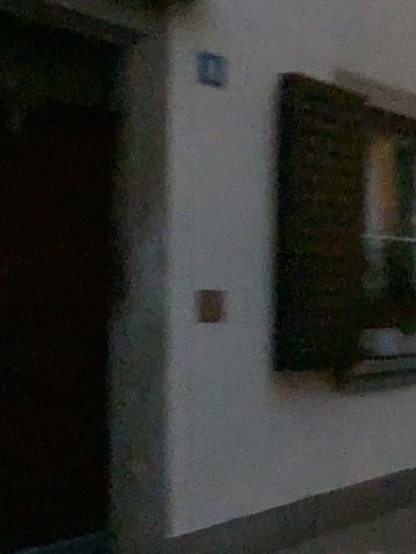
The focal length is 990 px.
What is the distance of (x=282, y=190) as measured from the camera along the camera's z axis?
4854mm

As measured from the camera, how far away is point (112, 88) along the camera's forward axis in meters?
4.27

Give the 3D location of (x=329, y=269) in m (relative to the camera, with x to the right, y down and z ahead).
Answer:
(0.60, -0.04, 4.92)

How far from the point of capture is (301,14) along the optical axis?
4931 millimetres

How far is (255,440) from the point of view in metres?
4.80

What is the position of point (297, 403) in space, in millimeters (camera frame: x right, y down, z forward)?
(445, 631, 5030)

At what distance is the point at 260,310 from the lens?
188 inches

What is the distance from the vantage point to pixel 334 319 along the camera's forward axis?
16.2 feet

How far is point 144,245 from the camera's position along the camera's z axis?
14.1ft

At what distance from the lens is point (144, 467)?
4.29m

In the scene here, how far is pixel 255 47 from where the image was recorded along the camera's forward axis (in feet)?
15.4
